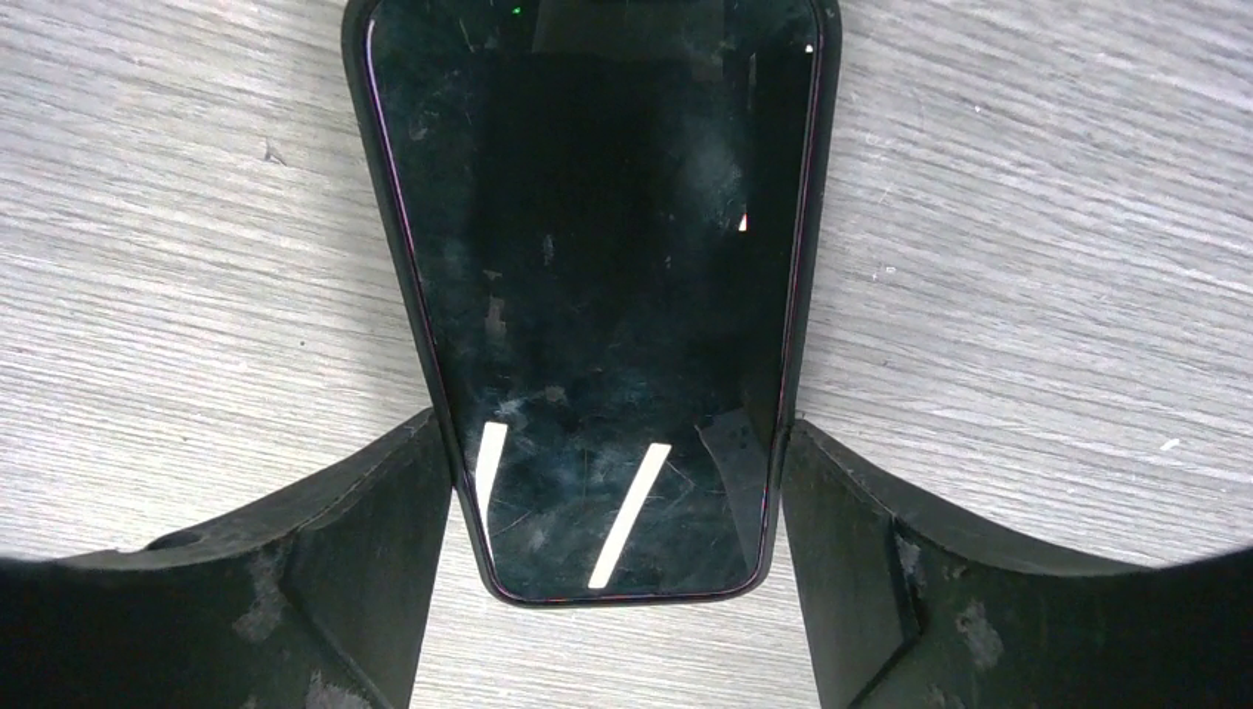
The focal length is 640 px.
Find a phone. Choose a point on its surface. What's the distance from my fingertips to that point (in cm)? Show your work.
Where the fingertips would meet: at (616, 429), depth ≈ 14.9 cm
Phone: at (597, 132), depth ≈ 10.3 cm
Forward = object depth - fingertip depth = 10.3 - 14.9 = -4.6 cm
Right of the fingertips ≈ -0.2 cm
Down from the fingertips ≈ -5.3 cm
Distance = √(forward² + right² + down²) = √((-4.6)² + (-0.2)² + (-5.3)²) = 7.0 cm
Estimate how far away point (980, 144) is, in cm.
11.6
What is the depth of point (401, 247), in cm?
11.3
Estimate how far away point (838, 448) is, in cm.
11.8
